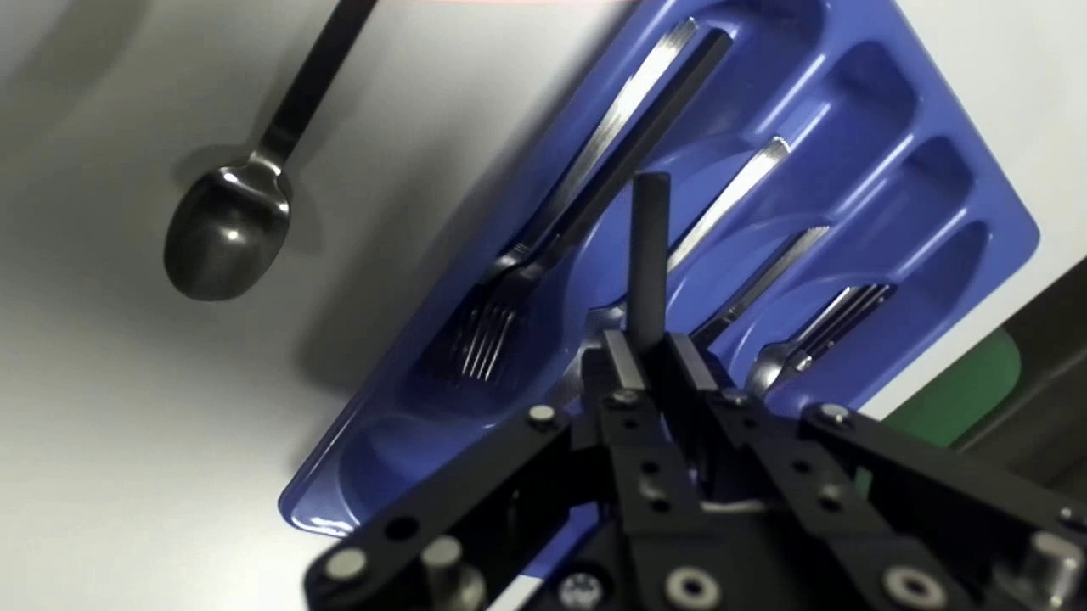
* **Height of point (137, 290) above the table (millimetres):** 0
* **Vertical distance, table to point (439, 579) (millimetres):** 200
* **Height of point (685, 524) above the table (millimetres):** 206
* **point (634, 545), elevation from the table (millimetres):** 208
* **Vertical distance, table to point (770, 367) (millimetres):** 15
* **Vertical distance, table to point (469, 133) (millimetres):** 0
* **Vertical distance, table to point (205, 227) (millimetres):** 18
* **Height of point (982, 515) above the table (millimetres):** 212
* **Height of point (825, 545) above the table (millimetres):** 215
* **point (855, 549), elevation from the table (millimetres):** 217
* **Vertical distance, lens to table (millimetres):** 249
